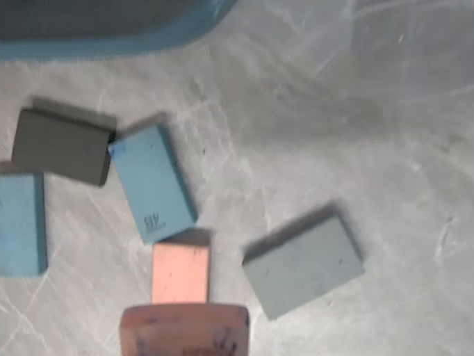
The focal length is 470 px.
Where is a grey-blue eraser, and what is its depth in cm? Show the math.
Pixel: (142, 154)
Edge pixels: (134, 134), (173, 234)
Apparent size = √((173 - 134)² + (234 - 134)²) = 107 px
Actual size ≈ 4.4 cm
Depth = focal length · actual size / apparent size = 470 · 4.4 / 107 = 19.3 cm
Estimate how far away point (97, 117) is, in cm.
21.9
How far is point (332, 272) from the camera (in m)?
0.19
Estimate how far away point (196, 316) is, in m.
0.09
